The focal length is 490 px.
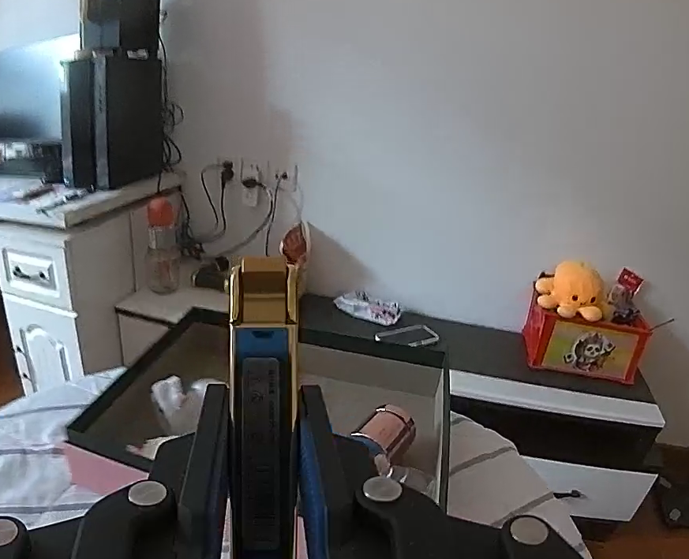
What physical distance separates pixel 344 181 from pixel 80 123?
0.744 metres

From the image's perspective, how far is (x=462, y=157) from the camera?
4.153 ft

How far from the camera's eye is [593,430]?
106.0 centimetres

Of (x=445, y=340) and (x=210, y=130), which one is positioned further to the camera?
(x=210, y=130)

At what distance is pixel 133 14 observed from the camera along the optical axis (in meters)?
1.095

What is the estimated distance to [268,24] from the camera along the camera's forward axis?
1.247m

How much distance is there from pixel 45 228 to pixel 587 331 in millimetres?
1351

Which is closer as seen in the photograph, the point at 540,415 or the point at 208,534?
the point at 208,534

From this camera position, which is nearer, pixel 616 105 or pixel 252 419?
pixel 252 419

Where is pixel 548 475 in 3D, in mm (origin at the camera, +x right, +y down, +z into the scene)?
(528, 480, 1080)

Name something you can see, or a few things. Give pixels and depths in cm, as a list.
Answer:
- blue-and-gold box (262, 433): 10.2 cm

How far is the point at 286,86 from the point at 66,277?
0.790 metres

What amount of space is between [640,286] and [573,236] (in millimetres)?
259

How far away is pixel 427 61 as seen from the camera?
1.202m

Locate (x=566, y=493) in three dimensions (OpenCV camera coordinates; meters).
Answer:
(0.601, 0.546, 1.091)

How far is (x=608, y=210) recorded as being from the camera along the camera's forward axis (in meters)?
1.221

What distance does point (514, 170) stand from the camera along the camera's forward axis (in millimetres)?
1247

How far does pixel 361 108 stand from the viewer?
1.280 m
